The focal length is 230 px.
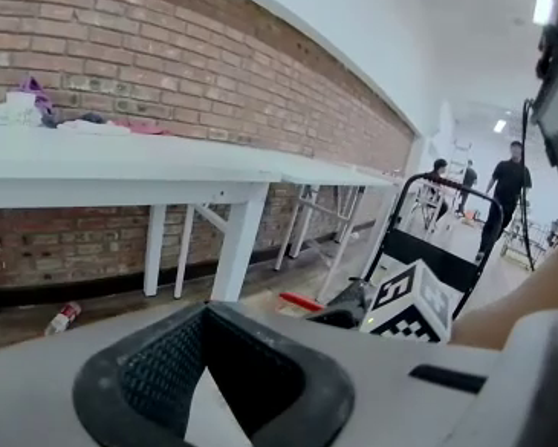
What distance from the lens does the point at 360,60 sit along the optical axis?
1370 millimetres

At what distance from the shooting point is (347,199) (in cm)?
222.3

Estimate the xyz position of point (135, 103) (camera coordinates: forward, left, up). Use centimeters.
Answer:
(63.5, 48.6, 42.9)

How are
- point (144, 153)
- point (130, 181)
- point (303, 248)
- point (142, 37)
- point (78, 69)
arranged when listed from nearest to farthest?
point (130, 181)
point (144, 153)
point (78, 69)
point (142, 37)
point (303, 248)

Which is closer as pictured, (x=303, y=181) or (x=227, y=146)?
(x=303, y=181)

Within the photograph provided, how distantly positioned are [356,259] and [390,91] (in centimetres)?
148.4

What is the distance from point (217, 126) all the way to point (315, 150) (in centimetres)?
81.7

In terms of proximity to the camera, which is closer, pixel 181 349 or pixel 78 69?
pixel 181 349

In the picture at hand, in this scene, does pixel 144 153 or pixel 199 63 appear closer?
pixel 144 153

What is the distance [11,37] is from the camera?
0.758 ft

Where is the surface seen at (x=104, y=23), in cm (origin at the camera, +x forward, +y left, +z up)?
(43.3, 51.4, 65.8)

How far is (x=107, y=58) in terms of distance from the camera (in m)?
0.496

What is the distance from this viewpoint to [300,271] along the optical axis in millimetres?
1633

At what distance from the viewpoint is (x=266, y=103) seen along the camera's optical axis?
1.096 meters

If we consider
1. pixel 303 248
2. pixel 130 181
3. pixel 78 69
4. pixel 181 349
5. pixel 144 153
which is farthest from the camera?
pixel 303 248

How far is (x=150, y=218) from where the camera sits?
2.699 ft

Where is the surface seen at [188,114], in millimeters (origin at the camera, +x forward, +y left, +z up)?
(812, 343, 443)

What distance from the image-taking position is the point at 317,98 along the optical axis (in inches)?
54.33

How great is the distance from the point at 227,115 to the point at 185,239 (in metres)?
0.585

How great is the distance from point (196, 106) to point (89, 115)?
46.3 cm

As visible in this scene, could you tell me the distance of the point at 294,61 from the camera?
44.26 inches

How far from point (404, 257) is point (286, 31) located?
4.207ft

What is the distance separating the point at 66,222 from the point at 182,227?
51.8 cm
